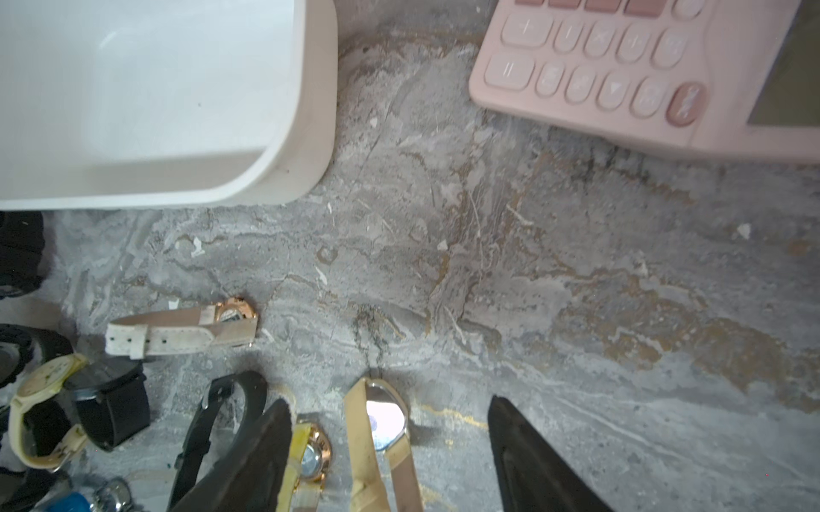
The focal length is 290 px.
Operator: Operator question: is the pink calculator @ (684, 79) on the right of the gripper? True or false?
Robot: true
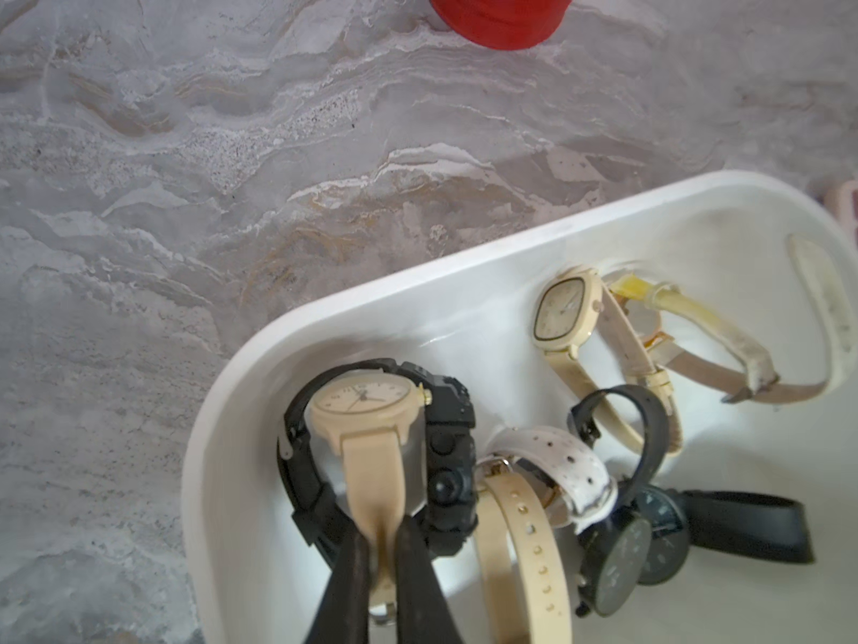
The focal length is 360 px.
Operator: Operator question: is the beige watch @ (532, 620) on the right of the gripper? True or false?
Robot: true
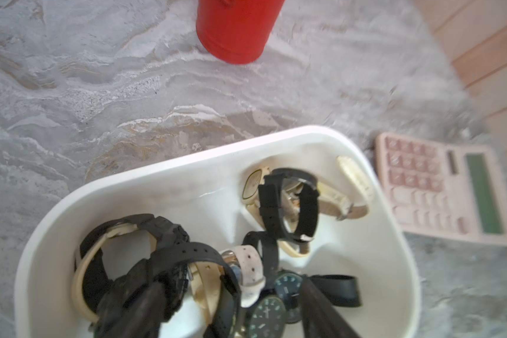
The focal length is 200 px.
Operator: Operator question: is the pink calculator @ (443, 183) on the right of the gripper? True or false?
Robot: true
